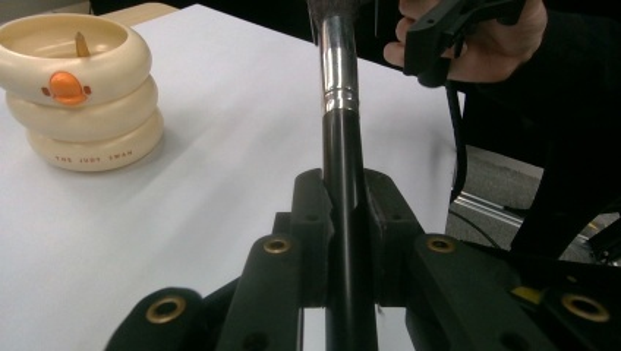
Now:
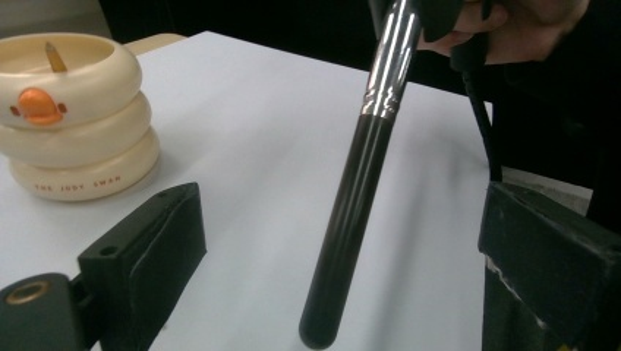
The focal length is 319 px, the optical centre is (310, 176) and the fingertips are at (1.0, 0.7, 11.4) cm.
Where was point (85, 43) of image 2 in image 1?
[97, 24]
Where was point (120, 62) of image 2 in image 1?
[134, 47]
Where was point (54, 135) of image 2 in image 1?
[77, 113]
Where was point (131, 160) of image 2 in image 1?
[140, 136]
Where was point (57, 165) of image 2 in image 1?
[75, 140]
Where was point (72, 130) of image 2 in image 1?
[92, 109]
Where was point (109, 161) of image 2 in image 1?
[121, 137]
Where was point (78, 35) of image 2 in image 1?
[87, 16]
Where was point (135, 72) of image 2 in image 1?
[146, 56]
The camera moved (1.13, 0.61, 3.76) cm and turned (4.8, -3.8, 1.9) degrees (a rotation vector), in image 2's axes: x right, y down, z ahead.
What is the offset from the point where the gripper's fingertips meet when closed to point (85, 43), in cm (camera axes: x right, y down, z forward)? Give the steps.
Match in image 1: (97, 24)
Lens distortion: small
With the camera's turn undone = (97, 24) rotated by (-4.8, 3.8, -1.9) degrees = (129, 67)
Parallax in x = 129 − 85 = 44 px
Pixels from centre = 129 − 310 = -181 px
Depth = (focal length × move right − pixels from centre × move ahead) ÷ parallax = (319 × 1.13 − (-181) × 3.76) ÷ 44 = (360.47 − (-680.56)) ÷ 44 = 1041.03 ÷ 44 = 23.7 cm
Right of the camera ≈ -17.0 cm
Down from the camera ≈ -10.0 cm
Offset = (right, down, depth) − fingertips = (-17.0, -10.0, 23.7) − (1.0, 0.7, 11.4) = (-18.0, -10.7, 12.3) cm
Between the fingers? no
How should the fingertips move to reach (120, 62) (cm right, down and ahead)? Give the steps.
Match in image 1: (134, 47)
Lens distortion: small
With the camera's turn undone = (134, 47) rotated by (-4.8, 3.8, -1.9) degrees = (162, 86)
Parallax in x = 162 − 120 = 42 px
Pixels from centre = 162 − 310 = -148 px
Depth = (focal length × move right − pixels from centre × move ahead) ÷ parallax = (319 × 1.13 − (-148) × 3.76) ÷ 42 = (360.47 − (-556.48)) ÷ 42 = 916.95 ÷ 42 = 21.8 cm
Right of the camera ≈ -13.1 cm
Down from the camera ≈ -7.9 cm
Offset = (right, down, depth) − fingertips = (-13.1, -7.9, 21.8) − (1.0, 0.7, 11.4) = (-14.1, -8.6, 10.4) cm
Between the fingers? no
